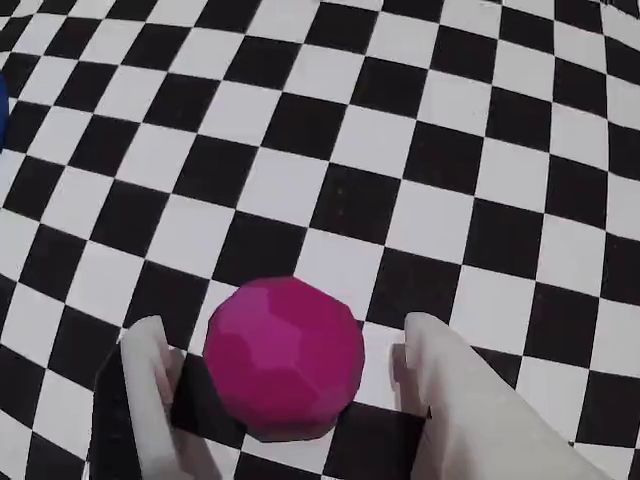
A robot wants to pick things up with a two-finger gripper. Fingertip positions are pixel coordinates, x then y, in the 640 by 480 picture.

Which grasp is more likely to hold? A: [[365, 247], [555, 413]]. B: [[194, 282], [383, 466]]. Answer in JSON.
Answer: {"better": "B", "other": "misses"}

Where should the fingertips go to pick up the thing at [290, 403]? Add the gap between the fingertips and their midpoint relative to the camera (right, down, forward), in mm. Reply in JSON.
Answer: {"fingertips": [[197, 433], [386, 297]], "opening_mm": 55, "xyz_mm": [-16, 30, 121]}

